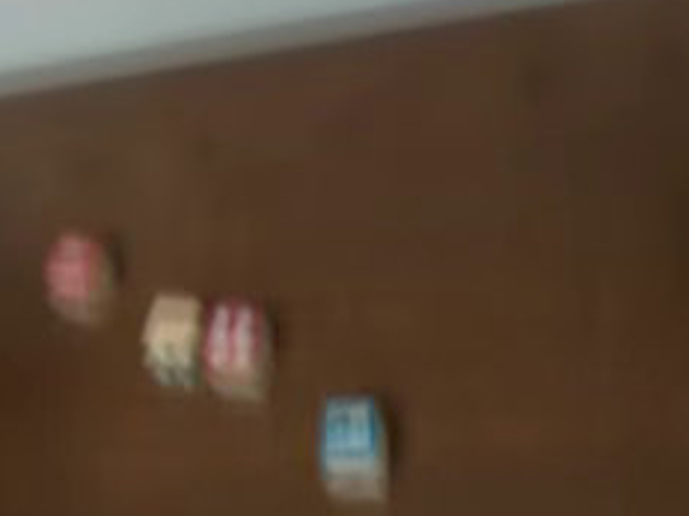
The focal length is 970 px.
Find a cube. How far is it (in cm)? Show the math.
Position in the image: (351, 413)
Edge pixels: (354, 398), (354, 499)
Apparent size = 499 − 398 = 101 px
Physical size ≈ 5.6 cm
Distance = focal length × physical size / apparent size = 970 × 5.6 / 101 = 53.8 cm
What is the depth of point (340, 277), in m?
0.598
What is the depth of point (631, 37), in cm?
66.1
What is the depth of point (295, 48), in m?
0.734
